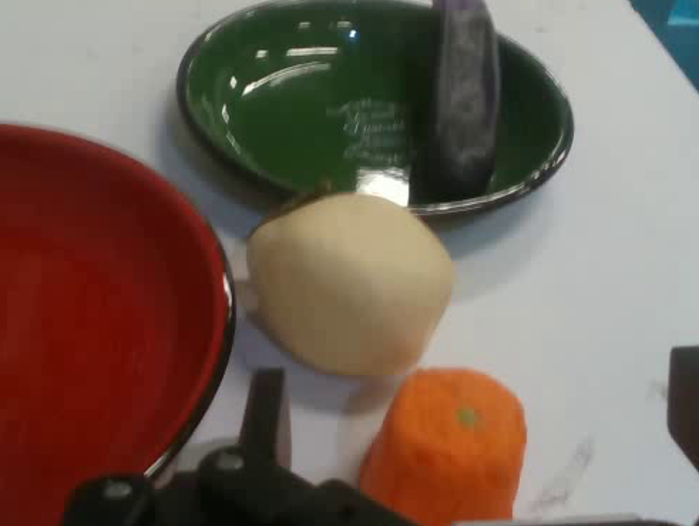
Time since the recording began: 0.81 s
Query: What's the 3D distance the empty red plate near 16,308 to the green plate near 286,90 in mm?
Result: Straight-line distance, the empty red plate near 16,308 to the green plate near 286,90: 225 mm.
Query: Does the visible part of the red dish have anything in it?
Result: No, the visible part of the red dish is empty.
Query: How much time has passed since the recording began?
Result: 0.81 s have passed since the recording began.
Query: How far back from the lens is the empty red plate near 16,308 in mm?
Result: The range from the camera to the empty red plate near 16,308 is 372 mm.
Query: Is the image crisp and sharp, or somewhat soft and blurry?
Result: Somewhat soft and blurry
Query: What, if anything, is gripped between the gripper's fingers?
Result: Nothing appears to be gripped
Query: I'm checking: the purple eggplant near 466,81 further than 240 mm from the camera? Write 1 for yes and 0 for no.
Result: 1
